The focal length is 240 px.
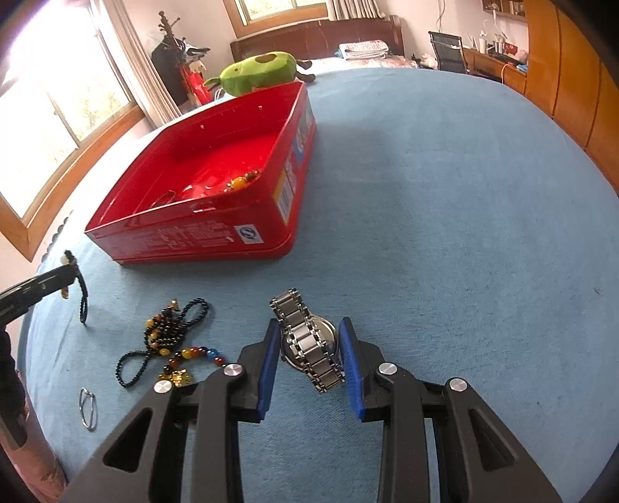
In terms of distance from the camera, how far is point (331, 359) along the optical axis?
0.104 meters

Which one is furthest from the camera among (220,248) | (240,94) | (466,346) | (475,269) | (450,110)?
(240,94)

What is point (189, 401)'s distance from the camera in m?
0.062

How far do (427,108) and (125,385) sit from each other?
1.645 feet

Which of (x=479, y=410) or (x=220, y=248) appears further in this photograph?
(x=220, y=248)

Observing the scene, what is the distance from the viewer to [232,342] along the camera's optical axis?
0.151m

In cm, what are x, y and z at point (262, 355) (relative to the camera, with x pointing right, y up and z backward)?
(-1.9, -3.6, -8.8)

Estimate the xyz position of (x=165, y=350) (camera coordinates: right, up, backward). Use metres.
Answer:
(-0.110, -0.066, -0.149)

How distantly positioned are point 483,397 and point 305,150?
254 mm

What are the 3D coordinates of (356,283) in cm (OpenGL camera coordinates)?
(3.2, -1.3, -15.5)

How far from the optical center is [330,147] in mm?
247

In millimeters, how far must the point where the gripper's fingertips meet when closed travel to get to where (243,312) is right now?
57

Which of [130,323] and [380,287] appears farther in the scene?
[130,323]

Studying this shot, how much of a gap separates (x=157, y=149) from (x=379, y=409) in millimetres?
420

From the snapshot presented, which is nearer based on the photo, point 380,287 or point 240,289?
point 380,287

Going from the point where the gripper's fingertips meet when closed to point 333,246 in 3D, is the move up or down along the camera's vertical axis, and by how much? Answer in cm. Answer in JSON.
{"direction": "up", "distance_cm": 5.0}

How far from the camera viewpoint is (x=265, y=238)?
0.526 feet

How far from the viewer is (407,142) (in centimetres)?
22.7

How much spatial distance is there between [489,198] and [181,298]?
28.9 cm

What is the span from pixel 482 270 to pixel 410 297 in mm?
61

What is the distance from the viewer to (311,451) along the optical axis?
10.5 centimetres

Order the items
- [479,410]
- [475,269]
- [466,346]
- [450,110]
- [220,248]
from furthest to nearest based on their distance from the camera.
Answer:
[450,110], [220,248], [475,269], [466,346], [479,410]

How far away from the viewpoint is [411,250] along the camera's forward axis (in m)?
0.158

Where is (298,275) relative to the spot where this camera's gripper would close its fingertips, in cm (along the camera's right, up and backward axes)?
(-0.8, 2.8, -3.9)

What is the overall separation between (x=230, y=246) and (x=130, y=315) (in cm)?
13.7

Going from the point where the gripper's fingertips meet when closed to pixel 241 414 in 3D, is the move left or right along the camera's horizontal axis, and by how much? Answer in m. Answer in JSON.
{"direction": "left", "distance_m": 0.023}

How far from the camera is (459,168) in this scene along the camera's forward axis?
0.627ft
